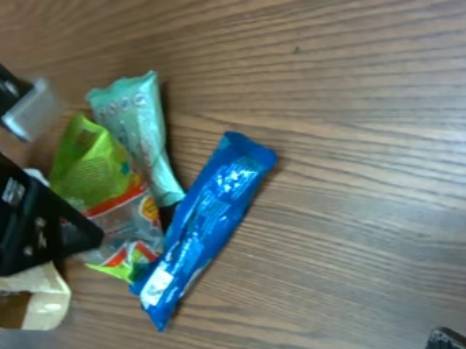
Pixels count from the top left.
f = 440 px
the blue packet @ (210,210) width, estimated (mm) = 51
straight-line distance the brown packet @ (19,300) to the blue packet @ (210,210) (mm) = 259
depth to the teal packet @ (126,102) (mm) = 401
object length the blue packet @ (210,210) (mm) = 171
